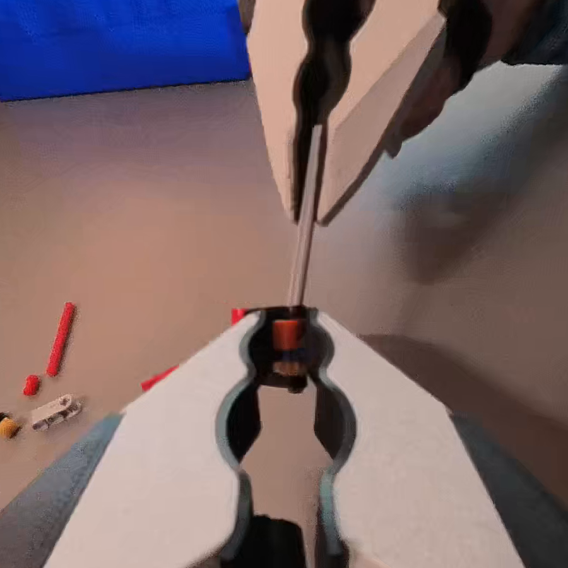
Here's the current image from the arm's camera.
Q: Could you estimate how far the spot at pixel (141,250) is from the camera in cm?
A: About 30.6 cm.
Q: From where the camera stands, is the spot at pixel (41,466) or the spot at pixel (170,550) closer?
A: The spot at pixel (170,550).
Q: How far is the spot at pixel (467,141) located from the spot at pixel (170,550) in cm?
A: About 27.9 cm.
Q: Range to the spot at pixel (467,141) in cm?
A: About 29.3 cm.
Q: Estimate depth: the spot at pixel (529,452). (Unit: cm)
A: About 16.9 cm.
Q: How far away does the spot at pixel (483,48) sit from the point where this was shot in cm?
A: About 19.5 cm.
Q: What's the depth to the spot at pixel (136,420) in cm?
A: About 9.0 cm.
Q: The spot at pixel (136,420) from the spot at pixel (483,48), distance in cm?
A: About 17.7 cm.
